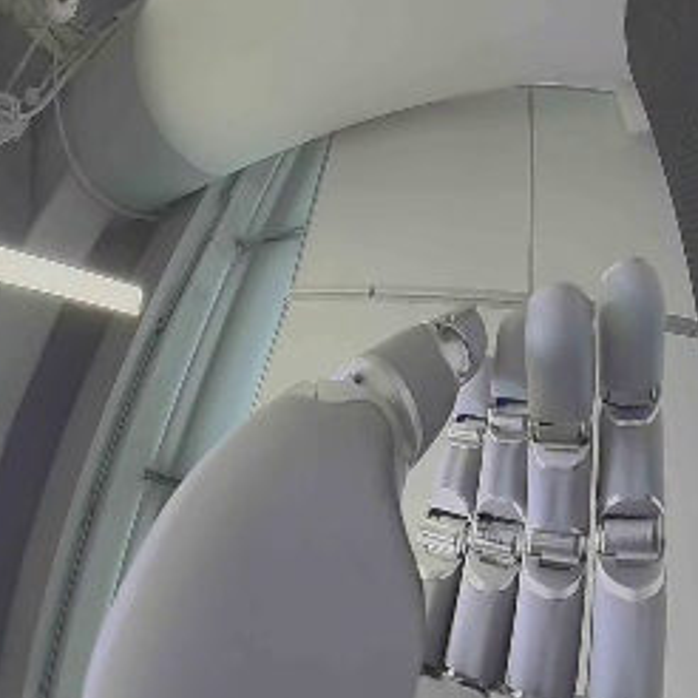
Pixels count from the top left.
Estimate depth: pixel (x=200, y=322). 2.02 meters
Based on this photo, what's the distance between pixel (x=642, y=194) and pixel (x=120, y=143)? 2.10 meters
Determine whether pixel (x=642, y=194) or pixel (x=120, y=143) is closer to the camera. pixel (x=642, y=194)
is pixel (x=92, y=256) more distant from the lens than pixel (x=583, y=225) yes
